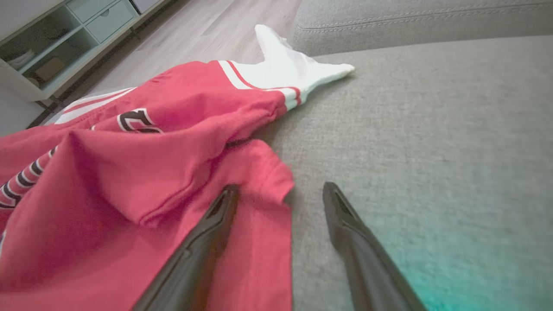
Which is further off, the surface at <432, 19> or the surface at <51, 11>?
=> the surface at <51, 11>
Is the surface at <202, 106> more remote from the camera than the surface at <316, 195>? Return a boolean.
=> true
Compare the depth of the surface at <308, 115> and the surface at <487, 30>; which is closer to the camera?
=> the surface at <308, 115>
